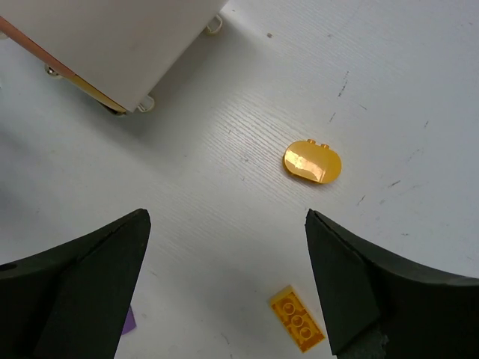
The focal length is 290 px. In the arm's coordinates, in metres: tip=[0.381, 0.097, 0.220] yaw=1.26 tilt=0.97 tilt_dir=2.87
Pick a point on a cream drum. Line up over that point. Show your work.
Cream drum: at (128, 45)
Going straight down, the gripper lands at: (245, 211)
Offset right in the picture ≈ -0.086 m
Offset up in the picture ≈ 0.131 m
Picture right, in the arm's axes = (cos(yaw), sin(yaw)) = (cos(1.26), sin(1.26)) = (0.306, 0.952)
Picture up, in the arm's axes = (-sin(yaw), cos(yaw)) = (-0.952, 0.306)
Move = offset right × picture right + offset up × picture up = -0.086 × (0.306, 0.952) + 0.131 × (-0.952, 0.306) = (-0.151, -0.042) m
Goal = tip + move = (0.381, 0.097) + (-0.151, -0.042) = (0.230, 0.055) m
Distance to move = √((-0.151)² + (-0.042)²) = 0.157 m
Already lined up (within 0.02 m)? 0.157 ≥ 0.02, so no
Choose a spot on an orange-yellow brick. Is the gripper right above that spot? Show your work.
Orange-yellow brick: at (299, 328)
Going straight down, the gripper lands at: (245, 211)
Offset right in the picture ≈ 0.061 m
Offset up in the picture ≈ -0.128 m
Picture right, in the arm's axes = (cos(yaw), sin(yaw)) = (cos(1.26), sin(1.26)) = (0.306, 0.952)
Picture up, in the arm's axes = (-sin(yaw), cos(yaw)) = (-0.952, 0.306)
Move = offset right × picture right + offset up × picture up = 0.061 × (0.306, 0.952) + (-0.128) × (-0.952, 0.306) = (0.141, 0.019) m
Goal = tip + move = (0.381, 0.097) + (0.141, 0.019) = (0.522, 0.116) m
Distance to move = √(0.141² + 0.019²) = 0.142 m
Lined up (within 0.02 m)? 0.142 ≥ 0.02, so no
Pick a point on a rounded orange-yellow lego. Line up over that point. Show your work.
Rounded orange-yellow lego: at (313, 161)
Going straight down, the gripper lands at: (245, 211)
Offset right in the picture ≈ 0.076 m
Offset up in the picture ≈ 0.055 m
Picture right, in the arm's axes = (cos(yaw), sin(yaw)) = (cos(1.26), sin(1.26)) = (0.306, 0.952)
Picture up, in the arm's axes = (-sin(yaw), cos(yaw)) = (-0.952, 0.306)
Move = offset right × picture right + offset up × picture up = 0.076 × (0.306, 0.952) + 0.055 × (-0.952, 0.306) = (-0.029, 0.089) m
Goal = tip + move = (0.381, 0.097) + (-0.029, 0.089) = (0.352, 0.186) m
Distance to move = √((-0.029)² + 0.089²) = 0.094 m
Already lined up (within 0.02 m)? 0.094 ≥ 0.02, so no
